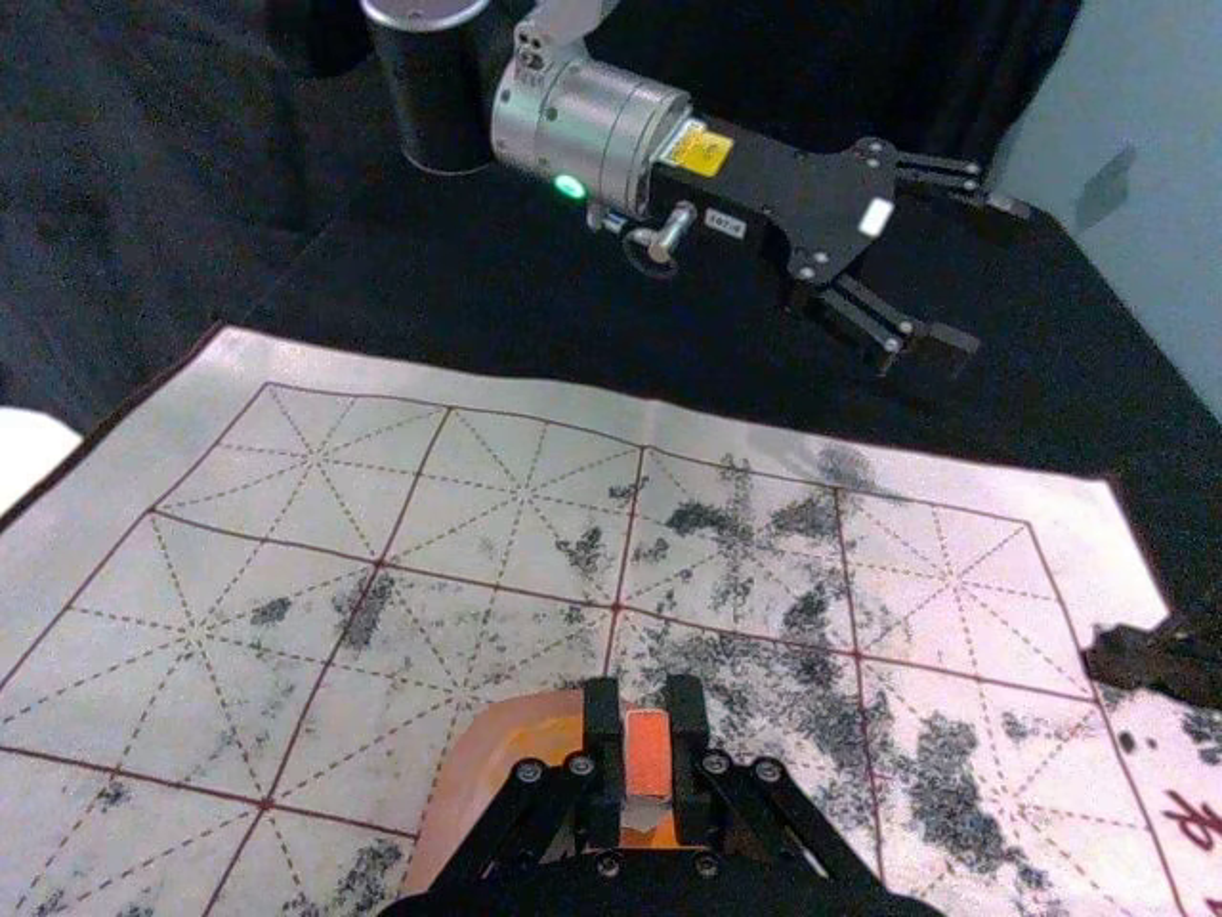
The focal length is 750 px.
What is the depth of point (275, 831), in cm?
22.9
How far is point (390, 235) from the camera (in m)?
0.516
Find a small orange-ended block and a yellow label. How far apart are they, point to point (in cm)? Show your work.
Small orange-ended block: at (646, 726), depth ≈ 15.6 cm
Yellow label: at (701, 151), depth ≈ 31.6 cm
Gap across the image ≈ 18.8 cm
Depth gap = 31.6 − 15.6 = 16.0 cm
Straight-line distance = √(gap across the image² + depth gap²) = √(18.8² + 16.0²) = 24.7 cm
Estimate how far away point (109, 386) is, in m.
0.995
